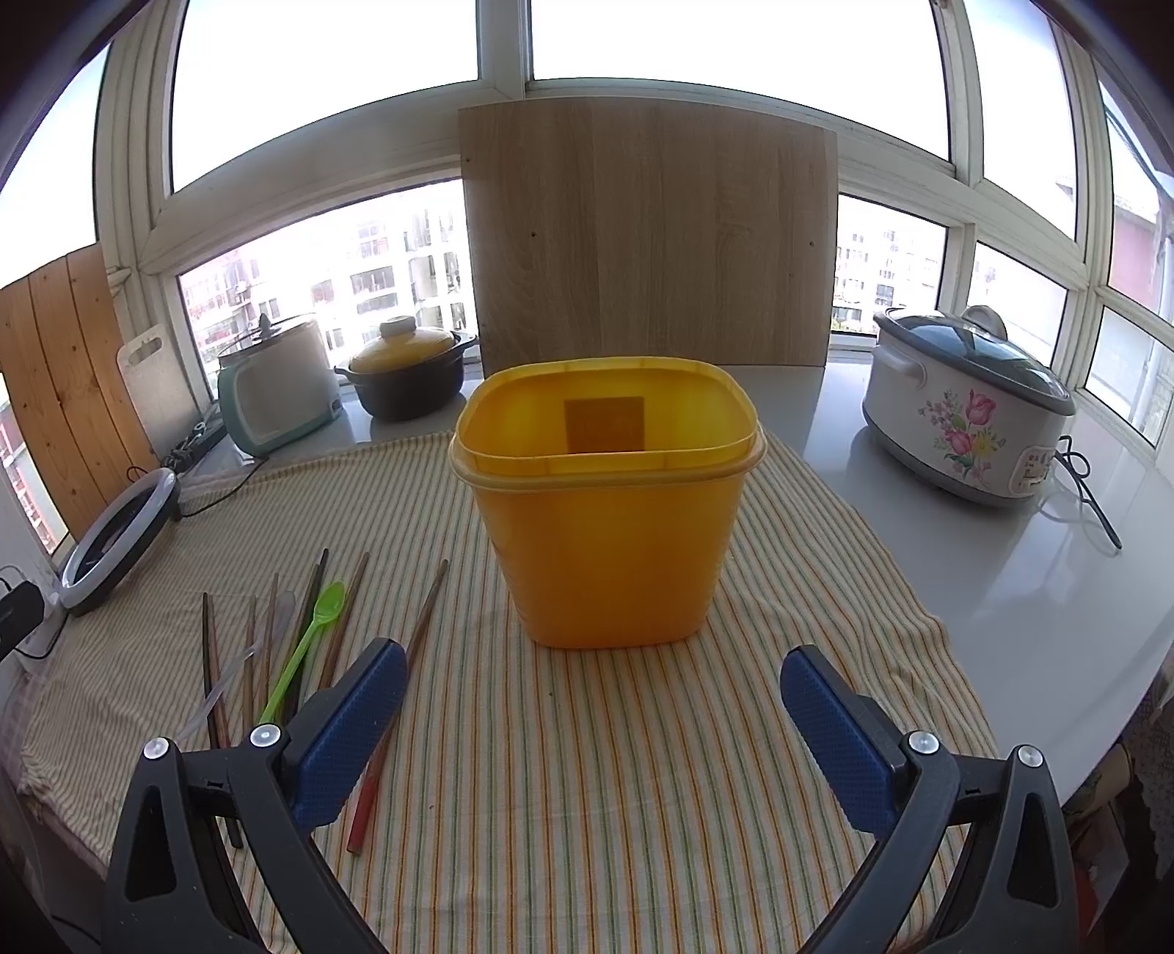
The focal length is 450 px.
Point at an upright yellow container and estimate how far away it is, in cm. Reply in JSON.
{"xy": [604, 507], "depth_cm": 18.5}
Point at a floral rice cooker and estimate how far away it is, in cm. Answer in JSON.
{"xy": [968, 414], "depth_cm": 30.4}
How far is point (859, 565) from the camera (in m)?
0.309
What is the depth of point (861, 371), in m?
0.650
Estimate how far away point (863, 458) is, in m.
0.436
